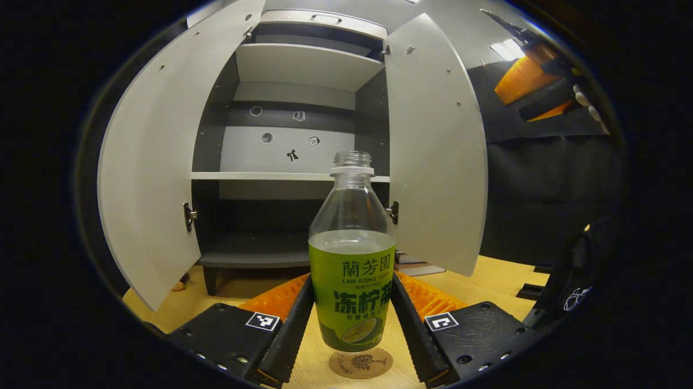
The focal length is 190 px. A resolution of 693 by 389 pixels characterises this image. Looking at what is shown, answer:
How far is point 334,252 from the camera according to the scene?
0.098 meters

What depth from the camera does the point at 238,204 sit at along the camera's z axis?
0.499m

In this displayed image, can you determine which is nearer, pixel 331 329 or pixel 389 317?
pixel 331 329

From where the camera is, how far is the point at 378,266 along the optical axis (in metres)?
0.100

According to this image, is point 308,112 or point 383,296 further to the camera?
point 308,112

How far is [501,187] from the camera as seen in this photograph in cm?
86.3

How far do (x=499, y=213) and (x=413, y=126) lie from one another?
3.408ft

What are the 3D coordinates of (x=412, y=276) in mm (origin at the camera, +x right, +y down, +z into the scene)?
(191, 273, 464)

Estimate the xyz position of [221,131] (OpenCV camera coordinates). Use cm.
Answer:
(-38.8, -21.8, 43.8)

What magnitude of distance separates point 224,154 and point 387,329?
68.2cm

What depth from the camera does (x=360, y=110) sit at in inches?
23.92

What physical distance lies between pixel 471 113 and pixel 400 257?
0.454 meters

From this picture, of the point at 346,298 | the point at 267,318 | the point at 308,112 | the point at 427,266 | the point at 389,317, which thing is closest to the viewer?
the point at 267,318

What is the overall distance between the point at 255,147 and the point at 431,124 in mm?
513

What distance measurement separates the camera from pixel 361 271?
9.6 centimetres

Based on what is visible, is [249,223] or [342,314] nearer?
[342,314]

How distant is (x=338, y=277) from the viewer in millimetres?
98

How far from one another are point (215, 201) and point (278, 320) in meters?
0.509

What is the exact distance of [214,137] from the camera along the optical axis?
1.278 feet

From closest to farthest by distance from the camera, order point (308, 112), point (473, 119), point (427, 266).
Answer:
point (473, 119), point (427, 266), point (308, 112)

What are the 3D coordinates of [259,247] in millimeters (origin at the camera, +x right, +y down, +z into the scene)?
(-210, 145, 392)

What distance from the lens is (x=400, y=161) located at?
399 mm

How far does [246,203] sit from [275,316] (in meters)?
0.518
